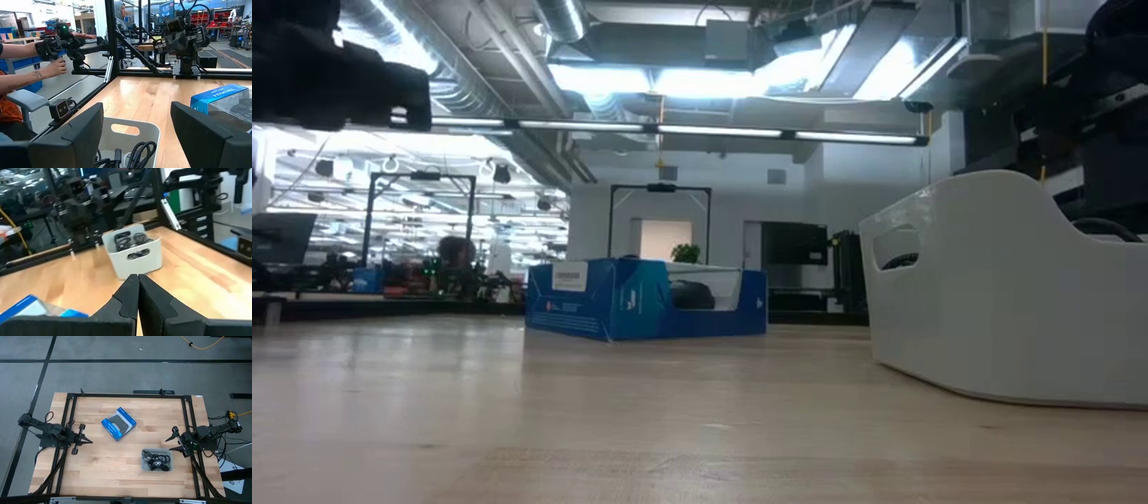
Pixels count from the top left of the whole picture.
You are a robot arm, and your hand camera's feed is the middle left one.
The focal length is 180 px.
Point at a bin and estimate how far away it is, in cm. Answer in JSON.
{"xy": [133, 260], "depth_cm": 43.4}
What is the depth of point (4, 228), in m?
2.281
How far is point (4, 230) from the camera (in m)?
2.248
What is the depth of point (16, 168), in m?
3.076
